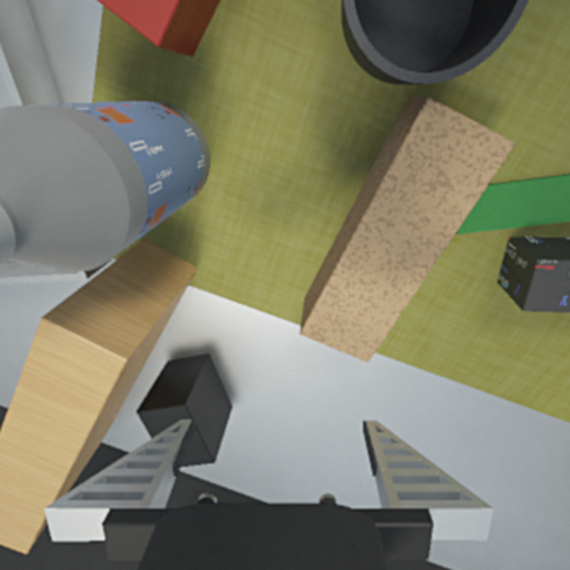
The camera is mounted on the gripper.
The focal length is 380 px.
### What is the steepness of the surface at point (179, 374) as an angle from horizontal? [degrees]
90

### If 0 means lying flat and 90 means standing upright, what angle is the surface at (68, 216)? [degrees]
58

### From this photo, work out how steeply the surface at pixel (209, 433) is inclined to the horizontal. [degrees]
89

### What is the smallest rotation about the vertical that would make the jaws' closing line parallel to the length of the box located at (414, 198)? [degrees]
66

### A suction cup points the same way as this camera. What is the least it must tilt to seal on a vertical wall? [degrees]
63

